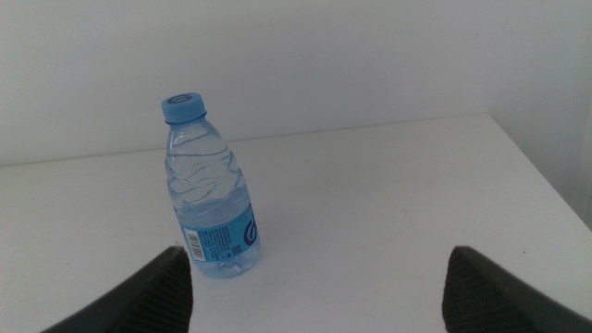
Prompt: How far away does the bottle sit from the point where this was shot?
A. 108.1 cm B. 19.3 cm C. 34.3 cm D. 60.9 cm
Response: C.

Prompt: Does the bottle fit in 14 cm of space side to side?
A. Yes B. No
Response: A.

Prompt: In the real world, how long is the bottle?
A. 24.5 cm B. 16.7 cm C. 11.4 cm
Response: B.

